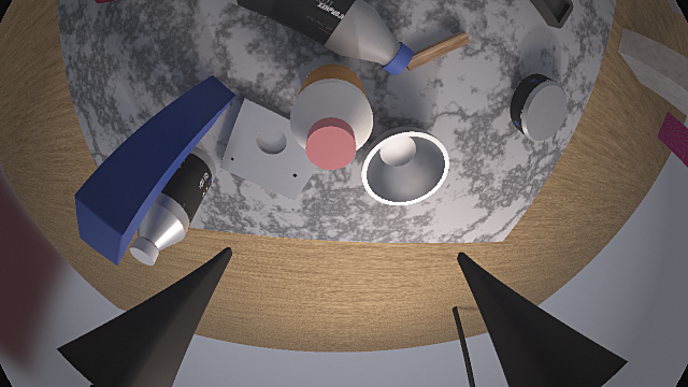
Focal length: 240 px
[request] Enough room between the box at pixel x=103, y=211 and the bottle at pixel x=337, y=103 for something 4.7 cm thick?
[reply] Yes.
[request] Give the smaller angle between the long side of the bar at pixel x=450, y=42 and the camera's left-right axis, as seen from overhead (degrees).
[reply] 33 degrees.
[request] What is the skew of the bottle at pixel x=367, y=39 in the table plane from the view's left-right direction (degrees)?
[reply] 33 degrees.
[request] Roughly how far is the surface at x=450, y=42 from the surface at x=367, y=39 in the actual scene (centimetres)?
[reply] 9.6 cm.
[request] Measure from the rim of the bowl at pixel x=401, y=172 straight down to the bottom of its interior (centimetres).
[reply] 4.3 cm.
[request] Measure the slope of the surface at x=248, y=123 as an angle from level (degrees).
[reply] 0 degrees.
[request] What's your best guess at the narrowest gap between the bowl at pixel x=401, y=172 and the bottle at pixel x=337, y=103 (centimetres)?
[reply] 2.8 cm.
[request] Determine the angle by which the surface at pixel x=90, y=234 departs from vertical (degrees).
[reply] 90 degrees.
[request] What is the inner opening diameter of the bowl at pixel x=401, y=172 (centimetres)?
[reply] 8.7 cm.
